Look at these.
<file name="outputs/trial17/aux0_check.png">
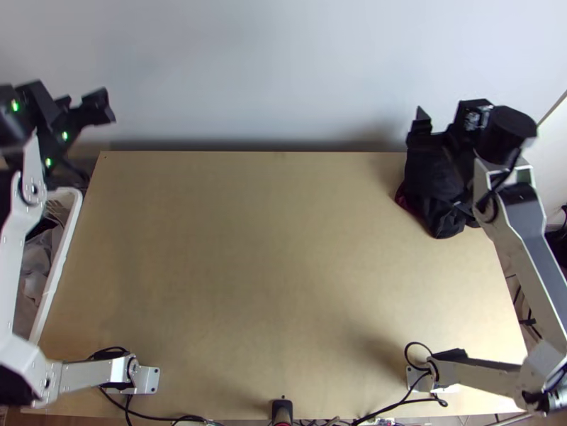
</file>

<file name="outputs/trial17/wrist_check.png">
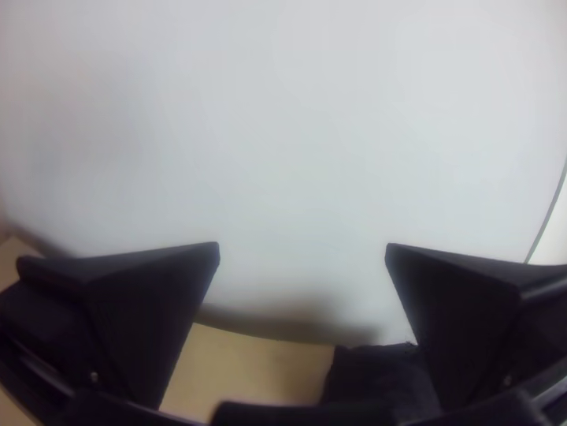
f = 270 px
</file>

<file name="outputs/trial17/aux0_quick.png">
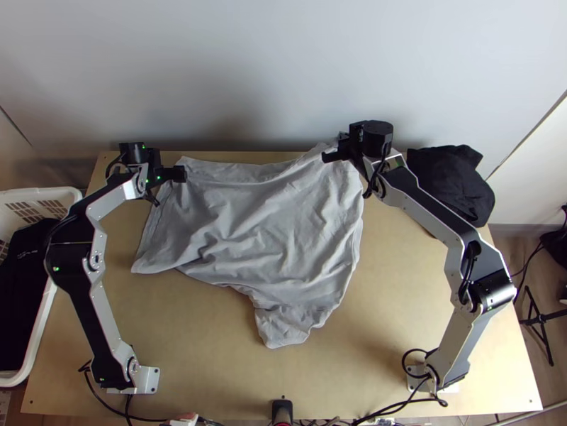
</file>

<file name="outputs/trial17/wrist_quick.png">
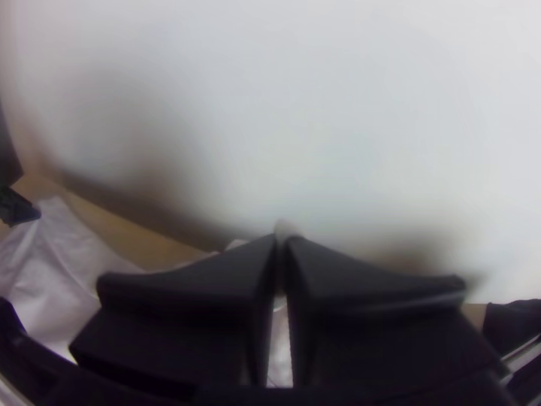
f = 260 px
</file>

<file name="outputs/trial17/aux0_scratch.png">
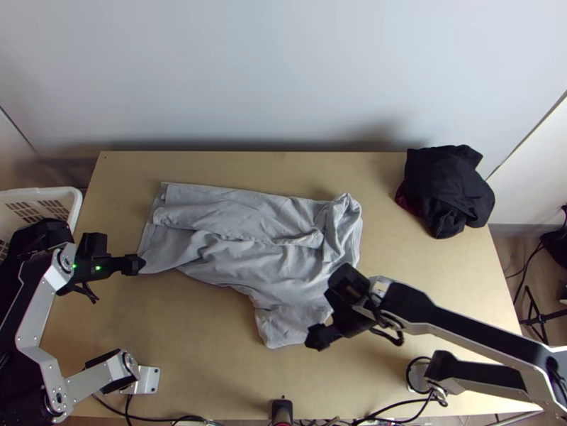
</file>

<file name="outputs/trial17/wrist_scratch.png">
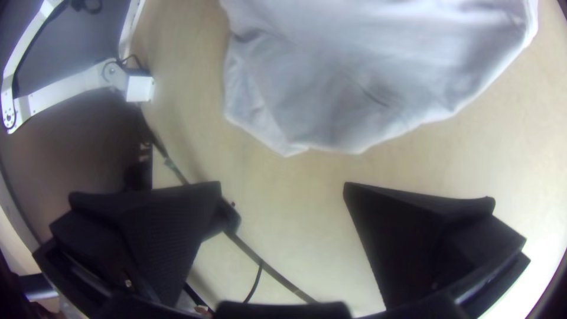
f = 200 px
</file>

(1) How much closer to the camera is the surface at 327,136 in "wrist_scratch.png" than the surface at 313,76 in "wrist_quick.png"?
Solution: 10.5 cm
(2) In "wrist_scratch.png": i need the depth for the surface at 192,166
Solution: 28.9 cm
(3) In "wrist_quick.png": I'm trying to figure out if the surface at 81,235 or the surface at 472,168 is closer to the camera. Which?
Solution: the surface at 472,168
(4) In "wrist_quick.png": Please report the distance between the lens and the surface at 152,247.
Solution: 35.9 cm
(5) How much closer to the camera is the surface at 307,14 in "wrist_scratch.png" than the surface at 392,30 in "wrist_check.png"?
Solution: 15.5 cm
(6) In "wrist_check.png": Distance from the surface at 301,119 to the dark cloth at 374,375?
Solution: 40.6 cm
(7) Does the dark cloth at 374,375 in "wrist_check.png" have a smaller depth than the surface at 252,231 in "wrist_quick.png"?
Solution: yes
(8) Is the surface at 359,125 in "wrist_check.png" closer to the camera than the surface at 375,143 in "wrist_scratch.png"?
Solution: no
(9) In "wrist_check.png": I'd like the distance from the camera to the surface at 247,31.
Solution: 35.0 cm
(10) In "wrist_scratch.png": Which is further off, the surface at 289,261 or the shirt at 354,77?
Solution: the surface at 289,261
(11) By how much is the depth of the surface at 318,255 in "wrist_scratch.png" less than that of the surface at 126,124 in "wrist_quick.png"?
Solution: 23.2 cm
